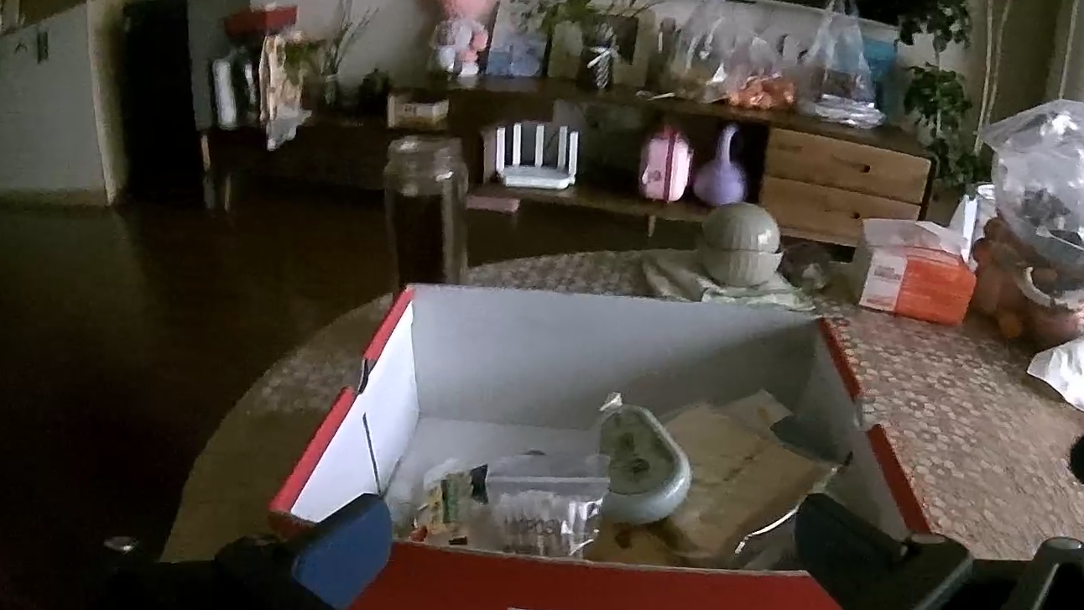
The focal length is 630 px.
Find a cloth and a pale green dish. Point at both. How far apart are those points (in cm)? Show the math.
Cloth: at (675, 278), depth ≈ 64.3 cm
Pale green dish: at (643, 471), depth ≈ 30.6 cm
Difference in the image plane ≈ 14.5 cm
Depth difference = 64.3 - 30.6 = 33.7 cm
Total distance = √(difference in the image plane² + depth difference²) = √(14.5² + 33.7²) = 36.7 cm
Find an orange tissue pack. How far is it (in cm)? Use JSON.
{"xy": [916, 277], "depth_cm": 61.1}
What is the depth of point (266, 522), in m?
0.344
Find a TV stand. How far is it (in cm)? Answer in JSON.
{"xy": [839, 161], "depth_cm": 162.7}
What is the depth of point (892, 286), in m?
0.623
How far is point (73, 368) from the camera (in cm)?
127.6
